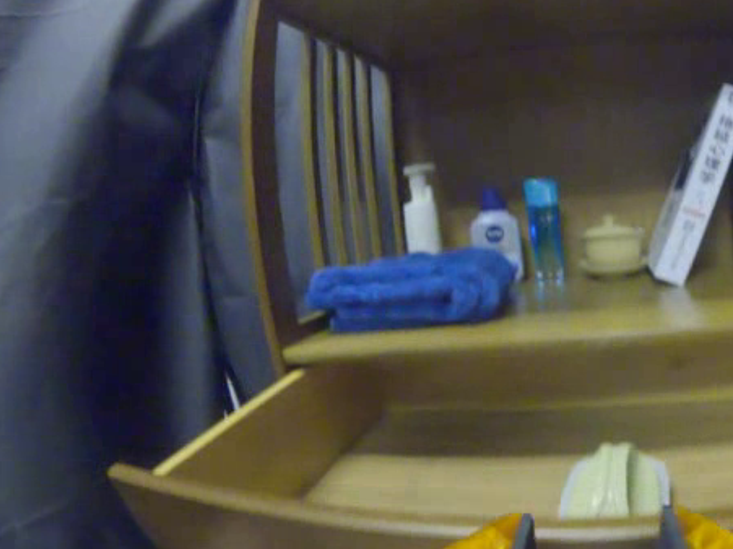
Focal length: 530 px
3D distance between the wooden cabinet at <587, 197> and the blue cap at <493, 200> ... 14 cm
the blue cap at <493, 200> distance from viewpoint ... 67 cm
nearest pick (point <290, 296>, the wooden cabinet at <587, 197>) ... Point <290, 296>
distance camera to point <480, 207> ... 75 cm
